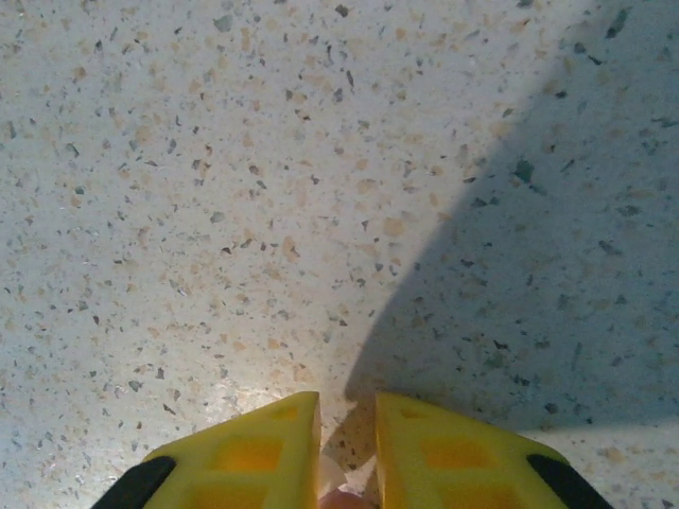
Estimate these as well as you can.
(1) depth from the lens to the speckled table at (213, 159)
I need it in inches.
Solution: 3.8
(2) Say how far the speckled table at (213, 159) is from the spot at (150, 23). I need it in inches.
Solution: 1.4
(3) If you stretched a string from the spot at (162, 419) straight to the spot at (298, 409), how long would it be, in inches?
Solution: 2.1
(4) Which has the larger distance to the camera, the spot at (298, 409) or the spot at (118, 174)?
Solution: spot at (118, 174)
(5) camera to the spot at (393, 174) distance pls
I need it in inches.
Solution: 3.4
